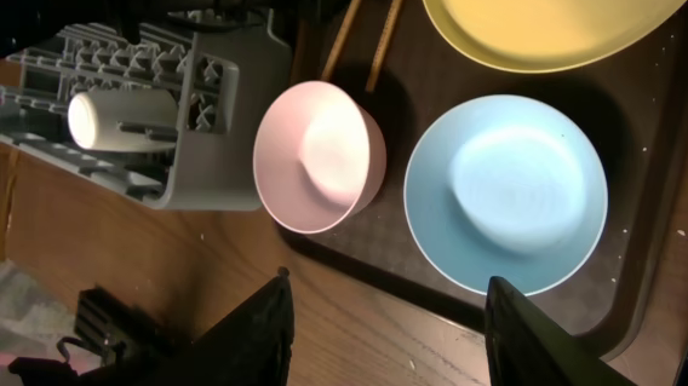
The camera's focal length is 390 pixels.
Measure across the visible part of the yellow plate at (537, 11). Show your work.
True size ≈ 15.2 cm
Opposite edges: (428, 11), (675, 11)
Size in pixels = 675 − 428 = 247 px
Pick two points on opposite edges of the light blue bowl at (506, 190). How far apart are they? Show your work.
True size ≈ 12.0 cm
Opposite edges: (405, 195), (607, 195)
Size in pixels = 607 − 405 = 202 px
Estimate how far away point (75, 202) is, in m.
0.60
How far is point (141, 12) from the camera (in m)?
0.21
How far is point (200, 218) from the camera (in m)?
0.45
